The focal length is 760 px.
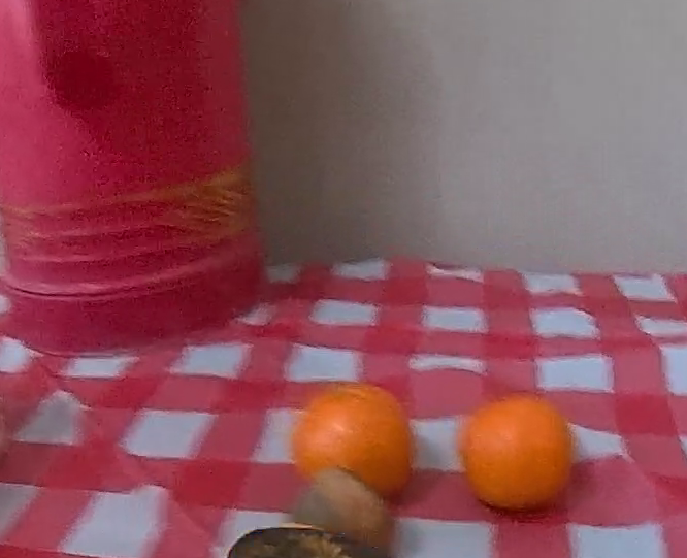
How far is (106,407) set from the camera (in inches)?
12.53

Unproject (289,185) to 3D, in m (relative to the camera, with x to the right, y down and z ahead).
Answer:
(-0.034, -0.061, 0.490)

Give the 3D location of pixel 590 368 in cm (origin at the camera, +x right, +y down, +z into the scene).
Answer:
(10.7, 3.6, 31.9)

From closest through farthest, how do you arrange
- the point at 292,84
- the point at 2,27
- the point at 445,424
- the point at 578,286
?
the point at 445,424, the point at 2,27, the point at 578,286, the point at 292,84

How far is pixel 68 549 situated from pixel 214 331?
16.9 cm

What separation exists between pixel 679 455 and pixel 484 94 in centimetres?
26.3

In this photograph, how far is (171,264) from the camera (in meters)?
0.37

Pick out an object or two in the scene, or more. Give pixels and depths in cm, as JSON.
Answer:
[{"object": "small brown fruit", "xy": [345, 509], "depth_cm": 20.3}, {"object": "tall red thermos", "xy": [112, 30], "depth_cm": 32.2}]

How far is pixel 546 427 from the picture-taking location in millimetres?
233

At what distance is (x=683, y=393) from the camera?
0.989 ft

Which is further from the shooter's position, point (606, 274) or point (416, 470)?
point (606, 274)

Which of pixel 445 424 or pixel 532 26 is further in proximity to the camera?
pixel 532 26

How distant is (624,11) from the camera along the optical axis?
0.42 metres

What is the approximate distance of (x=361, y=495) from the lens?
0.680 ft

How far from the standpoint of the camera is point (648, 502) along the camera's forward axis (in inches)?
9.24

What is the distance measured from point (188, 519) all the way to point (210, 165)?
0.19 metres

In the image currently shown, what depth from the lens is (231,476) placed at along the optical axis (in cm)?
26.7

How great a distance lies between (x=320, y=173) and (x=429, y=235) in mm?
79
